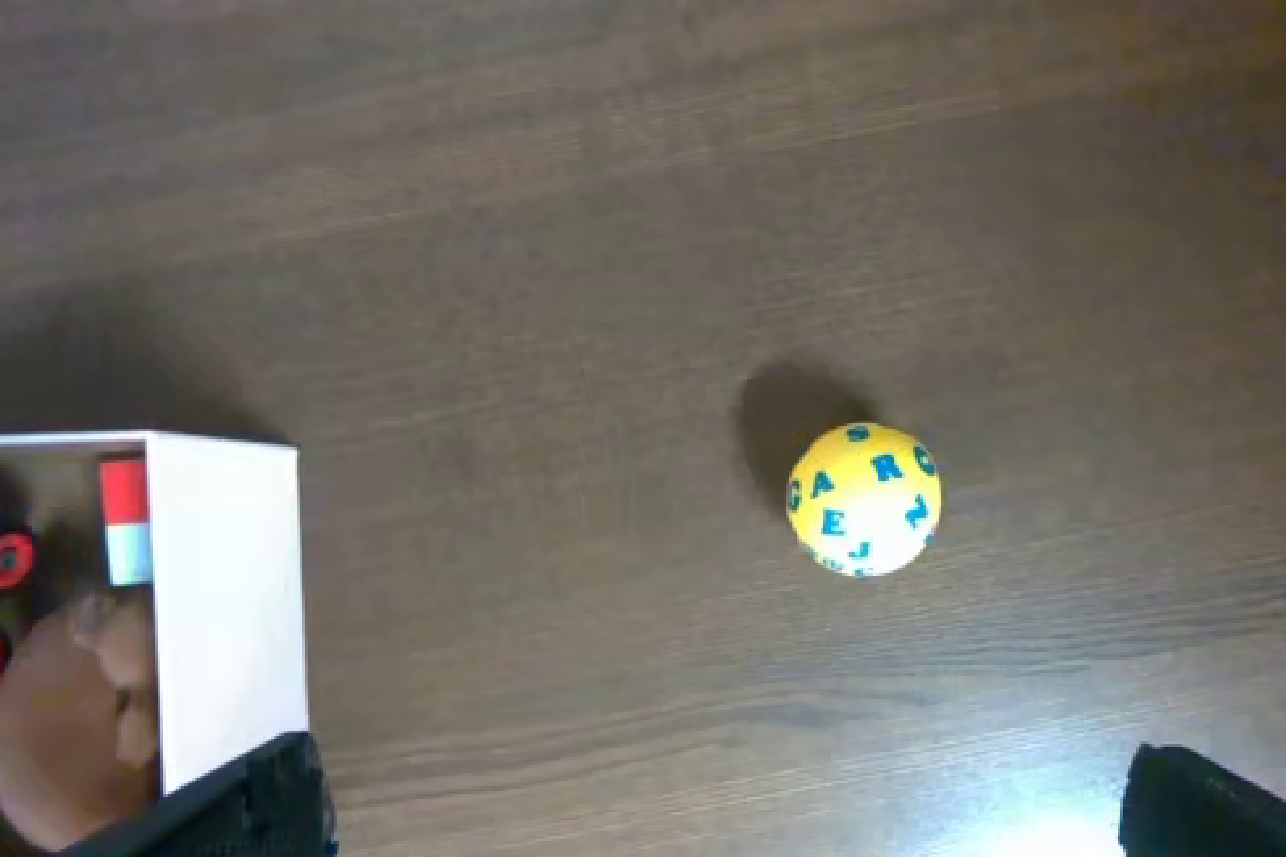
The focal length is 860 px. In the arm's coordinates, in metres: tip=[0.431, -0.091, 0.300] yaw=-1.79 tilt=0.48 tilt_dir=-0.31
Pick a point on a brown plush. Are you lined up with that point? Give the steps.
Brown plush: pixel (72, 705)
Spot straight below the gripper: (709, 579)
Error right in the picture ~ -0.245 m
Error up in the picture ~ -0.045 m
Picture right, in the arm's axes = (cos(yaw), sin(yaw)) = (cos(-1.79), sin(-1.79)) = (-0.217, -0.976)
Picture up, in the arm's axes = (-sin(yaw), cos(yaw)) = (0.976, -0.217)
Move = error right * picture right + error up * picture up = -0.245 * (-0.217, -0.976) + (-0.045) * (0.976, -0.217) = (0.009, 0.249) m
New position = tip + move = (0.431, -0.091) + (0.009, 0.249) = (0.440, 0.158) m
Length of the move = sqrt(0.009**2 + 0.249**2) = 0.249 m
Lined up (within 0.02 m)? 0.249 >= 0.02, so no
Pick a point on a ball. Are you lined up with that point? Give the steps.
Ball: pixel (866, 474)
Spot straight below the gripper: (709, 579)
Error right in the picture ~ 0.062 m
Error up in the picture ~ 0.048 m
Picture right, in the arm's axes = (cos(yaw), sin(yaw)) = (cos(-1.79), sin(-1.79)) = (-0.217, -0.976)
Picture up, in the arm's axes = (-sin(yaw), cos(yaw)) = (0.976, -0.217)
Move = error right * picture right + error up * picture up = 0.062 * (-0.217, -0.976) + 0.048 * (0.976, -0.217) = (0.033, -0.071) m
New position = tip + move = (0.431, -0.091) + (0.033, -0.071) = (0.464, -0.162) m
Length of the move = sqrt(0.033**2 + (-0.071)**2) = 0.078 m
Lined up (within 0.02 m)? 0.078 >= 0.02, so no
